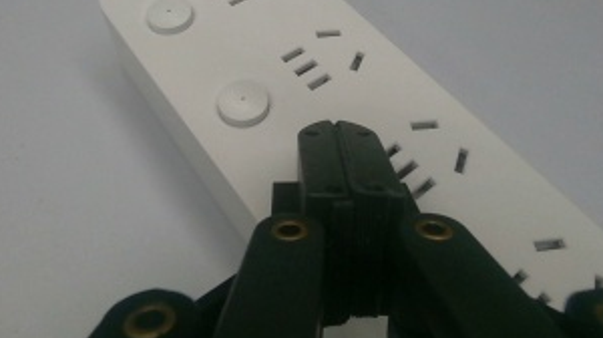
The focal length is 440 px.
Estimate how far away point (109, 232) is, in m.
0.133
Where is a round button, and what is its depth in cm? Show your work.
Position in the image: (244, 99)
Edge pixels: (218, 103), (270, 103)
Apparent span = 270 - 218 = 52 px
Real span: about 1.4 cm
Depth = focal length * real span / apparent span = 440 * 1.4 / 52 = 11.8 cm
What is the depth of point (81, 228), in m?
0.134
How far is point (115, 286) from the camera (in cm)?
12.5
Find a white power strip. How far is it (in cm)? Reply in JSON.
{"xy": [256, 57], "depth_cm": 12.9}
